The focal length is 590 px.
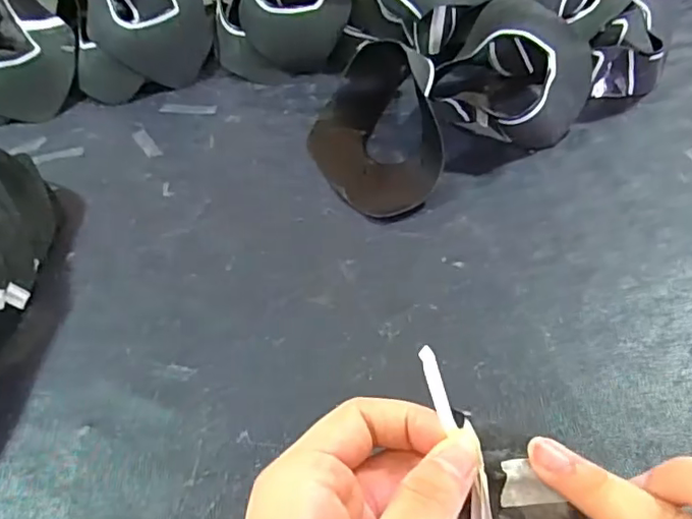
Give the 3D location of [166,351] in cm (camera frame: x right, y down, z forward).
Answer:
(-13.8, 7.1, 47.1)

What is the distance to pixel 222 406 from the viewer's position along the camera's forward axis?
0.428m

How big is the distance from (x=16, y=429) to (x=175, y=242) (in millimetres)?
201

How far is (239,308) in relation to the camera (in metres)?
0.493

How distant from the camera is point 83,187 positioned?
636 millimetres

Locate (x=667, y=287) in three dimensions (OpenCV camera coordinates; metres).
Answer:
(0.261, 0.023, 0.463)

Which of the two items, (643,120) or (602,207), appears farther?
(643,120)

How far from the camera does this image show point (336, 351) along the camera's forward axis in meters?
0.453

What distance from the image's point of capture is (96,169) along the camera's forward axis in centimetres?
66.0

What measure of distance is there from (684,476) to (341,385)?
28.8 cm

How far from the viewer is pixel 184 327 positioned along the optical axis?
0.487m

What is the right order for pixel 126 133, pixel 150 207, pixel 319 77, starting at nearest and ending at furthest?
pixel 150 207 < pixel 126 133 < pixel 319 77

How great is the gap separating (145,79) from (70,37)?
13.4 cm

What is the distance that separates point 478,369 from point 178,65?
57.4cm

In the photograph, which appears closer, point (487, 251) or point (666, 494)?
point (666, 494)

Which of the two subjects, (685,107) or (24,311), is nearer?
(24,311)

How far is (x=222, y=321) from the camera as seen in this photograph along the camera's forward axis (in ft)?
1.596

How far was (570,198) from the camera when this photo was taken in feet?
1.796

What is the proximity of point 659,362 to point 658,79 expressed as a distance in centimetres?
43.9

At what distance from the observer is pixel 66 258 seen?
0.560 metres

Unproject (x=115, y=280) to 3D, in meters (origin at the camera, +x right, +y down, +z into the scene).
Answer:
(-0.201, 0.018, 0.535)

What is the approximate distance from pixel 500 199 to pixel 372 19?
42.7 cm

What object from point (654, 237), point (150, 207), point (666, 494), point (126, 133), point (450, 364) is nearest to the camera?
point (666, 494)
